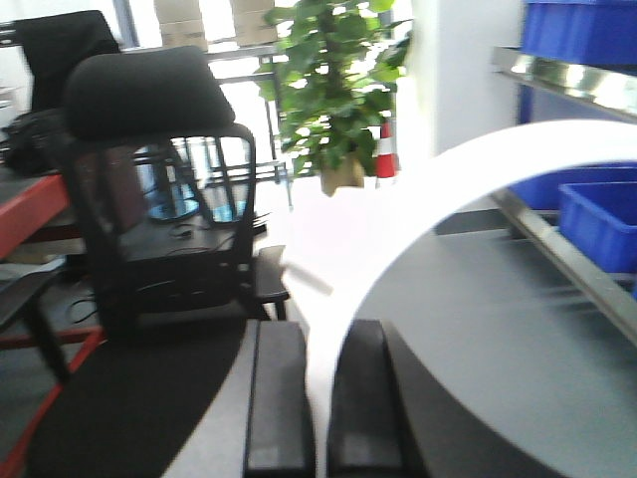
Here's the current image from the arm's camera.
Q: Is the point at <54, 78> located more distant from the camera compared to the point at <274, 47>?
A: Nope.
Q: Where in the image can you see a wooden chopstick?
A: No wooden chopstick visible.
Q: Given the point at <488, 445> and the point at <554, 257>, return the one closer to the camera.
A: point at <488, 445>
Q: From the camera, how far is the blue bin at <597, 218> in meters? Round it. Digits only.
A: 1.4
